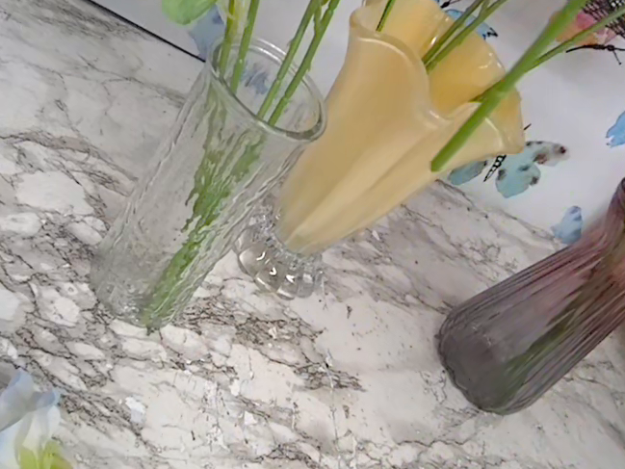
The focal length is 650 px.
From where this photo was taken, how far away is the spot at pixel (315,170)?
I'd say 19 inches.
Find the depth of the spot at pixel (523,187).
I'd say 35 inches.
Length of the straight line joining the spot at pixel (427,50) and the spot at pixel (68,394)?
13 inches or so.
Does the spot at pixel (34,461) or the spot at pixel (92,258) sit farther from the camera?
The spot at pixel (92,258), by depth.
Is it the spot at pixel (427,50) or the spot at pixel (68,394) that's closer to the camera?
The spot at pixel (68,394) is in front.
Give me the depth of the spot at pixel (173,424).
17 inches.
